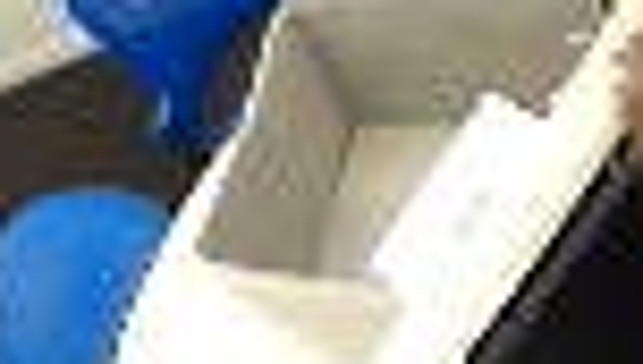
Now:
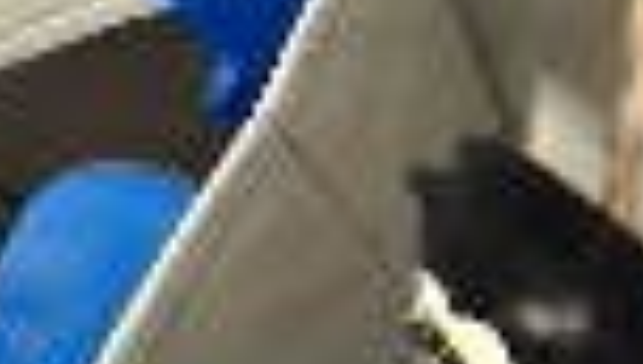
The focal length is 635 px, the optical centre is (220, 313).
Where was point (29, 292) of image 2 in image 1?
[24, 297]
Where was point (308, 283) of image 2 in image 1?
[273, 191]
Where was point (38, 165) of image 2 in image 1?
out of view
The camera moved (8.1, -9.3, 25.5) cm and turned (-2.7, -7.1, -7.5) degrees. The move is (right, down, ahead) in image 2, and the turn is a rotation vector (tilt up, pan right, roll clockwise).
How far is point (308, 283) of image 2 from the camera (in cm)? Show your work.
In image 1: (273, 191)
Lens distortion: small
Corrected for the turn = (273, 191) rotated by (2.7, 7.1, 7.5) degrees = (372, 170)
Disparity in y = 170 - 283 = -113 px
Pixels from centre = 170 - 313 = -143 px
Depth = (focal length × move down - pixels from centre × move ahead) / disparity = (635 × (-9.3) - (-143) × 25.5) / (-113) = (-5905.5 - (-3646.5)) / (-113) = -2259 / (-113) = 20.0 cm
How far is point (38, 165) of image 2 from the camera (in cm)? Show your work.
In image 1: out of view, so can't triangulate
Estimated depth ≈ 227.8 cm
